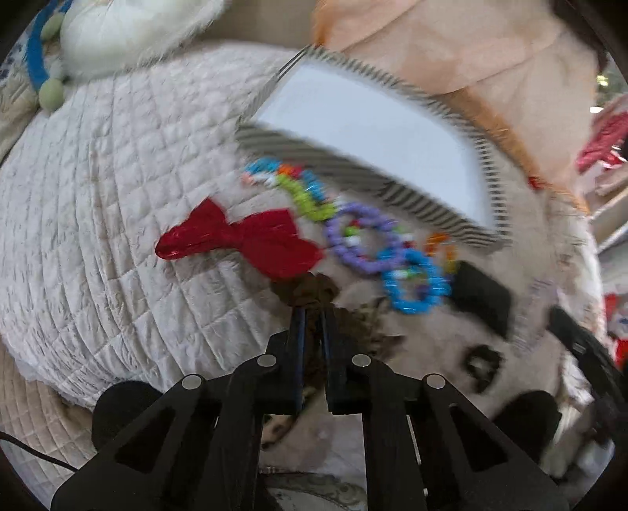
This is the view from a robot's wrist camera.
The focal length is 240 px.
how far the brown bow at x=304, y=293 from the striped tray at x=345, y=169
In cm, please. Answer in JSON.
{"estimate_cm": 12.1}
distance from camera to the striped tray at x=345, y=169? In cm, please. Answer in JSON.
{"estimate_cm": 20.3}
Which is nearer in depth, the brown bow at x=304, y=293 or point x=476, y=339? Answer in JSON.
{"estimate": "brown bow at x=304, y=293"}
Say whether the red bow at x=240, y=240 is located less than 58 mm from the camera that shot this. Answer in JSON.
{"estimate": false}
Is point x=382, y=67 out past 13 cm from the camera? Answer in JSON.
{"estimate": true}
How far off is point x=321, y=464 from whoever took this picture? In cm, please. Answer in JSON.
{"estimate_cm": 14.0}
